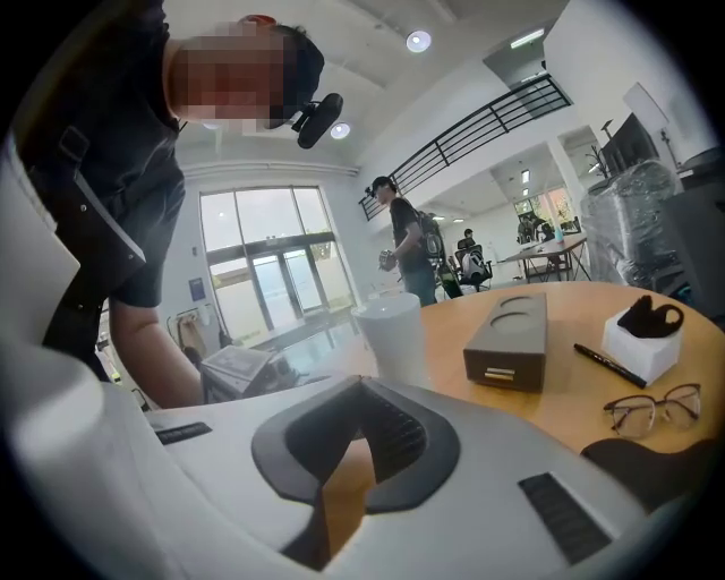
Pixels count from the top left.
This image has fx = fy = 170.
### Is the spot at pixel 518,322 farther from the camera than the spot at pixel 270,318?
nope

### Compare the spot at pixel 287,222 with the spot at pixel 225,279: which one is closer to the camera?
the spot at pixel 225,279

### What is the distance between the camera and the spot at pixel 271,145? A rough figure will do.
4.8 metres

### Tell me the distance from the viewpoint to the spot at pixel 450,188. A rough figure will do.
4.5 metres

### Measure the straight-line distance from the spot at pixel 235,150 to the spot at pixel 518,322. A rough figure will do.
7.7 metres

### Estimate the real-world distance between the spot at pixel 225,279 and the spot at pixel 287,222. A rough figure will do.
2.9 metres

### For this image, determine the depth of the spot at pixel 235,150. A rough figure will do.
4.0 metres

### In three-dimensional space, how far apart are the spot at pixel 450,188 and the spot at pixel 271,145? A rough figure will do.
6.5 metres

